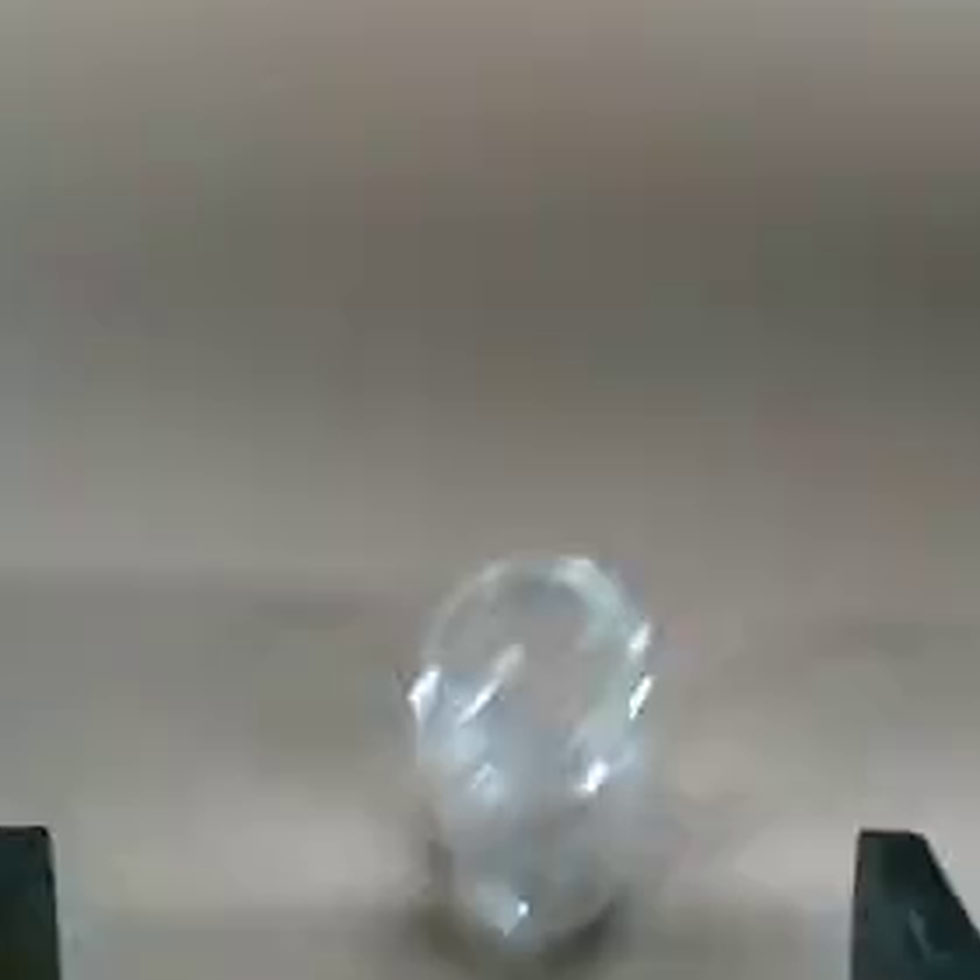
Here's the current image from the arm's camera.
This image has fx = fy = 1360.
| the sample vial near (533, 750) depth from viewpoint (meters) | 0.20 |
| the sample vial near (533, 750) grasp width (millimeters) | 36 |
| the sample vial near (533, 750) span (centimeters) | 6 |
